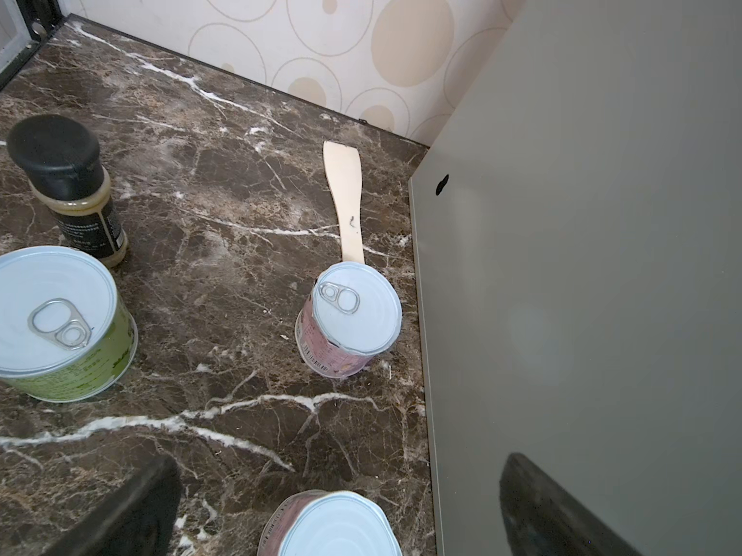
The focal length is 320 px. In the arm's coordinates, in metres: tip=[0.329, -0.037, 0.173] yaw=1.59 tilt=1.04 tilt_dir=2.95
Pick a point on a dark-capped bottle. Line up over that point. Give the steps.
Dark-capped bottle: pixel (75, 184)
Spot straight below the gripper: (258, 490)
Gap right in the image ≈ -0.132 m
Gap up in the image ≈ 0.143 m
Image right, in the arm's axes = (cos(yaw), sin(yaw)) = (cos(1.59), sin(1.59)) = (-0.019, 1.000)
Image up, in the arm's axes = (-sin(yaw), cos(yaw)) = (-1.000, -0.019)
Move = gap right × image right + gap up × image up = -0.132 × (-0.019, 1.000) + 0.143 × (-1.000, -0.019) = (-0.140, -0.135) m
Goal = tip + move = (0.329, -0.037) + (-0.140, -0.135) = (0.189, -0.172) m
Length of the move = √((-0.140)² + (-0.135)²) = 0.194 m
Lined up to begin with (within 0.02 m)? 0.194 ≥ 0.02, so no
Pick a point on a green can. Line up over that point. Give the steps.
Green can: pixel (39, 326)
Spot straight below the gripper: (258, 490)
Gap right in the image ≈ -0.135 m
Gap up in the image ≈ 0.074 m
Image right, in the arm's axes = (cos(yaw), sin(yaw)) = (cos(1.59), sin(1.59)) = (-0.019, 1.000)
Image up, in the arm's axes = (-sin(yaw), cos(yaw)) = (-1.000, -0.019)
Move = gap right × image right + gap up × image up = -0.135 × (-0.019, 1.000) + 0.074 × (-1.000, -0.019) = (-0.071, -0.136) m
Goal = tip + move = (0.329, -0.037) + (-0.071, -0.136) = (0.258, -0.173) m
Length of the move = √((-0.071)² + (-0.136)²) = 0.153 m
Lined up to begin with (within 0.02 m)? 0.153 ≥ 0.02, so no
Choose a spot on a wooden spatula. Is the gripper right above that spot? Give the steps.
Wooden spatula: pixel (345, 200)
Spot straight below the gripper: (258, 490)
Gap right in the image ≈ 0.069 m
Gap up in the image ≈ 0.277 m
Image right, in the arm's axes = (cos(yaw), sin(yaw)) = (cos(1.59), sin(1.59)) = (-0.019, 1.000)
Image up, in the arm's axes = (-sin(yaw), cos(yaw)) = (-1.000, -0.019)
Move = gap right × image right + gap up × image up = 0.069 × (-0.019, 1.000) + 0.277 × (-1.000, -0.019) = (-0.278, 0.064) m
Goal = tip + move = (0.329, -0.037) + (-0.278, 0.064) = (0.051, 0.027) m
Length of the move = √((-0.278)² + 0.064²) = 0.285 m
Lined up (within 0.02 m)? 0.285 ≥ 0.02, so no
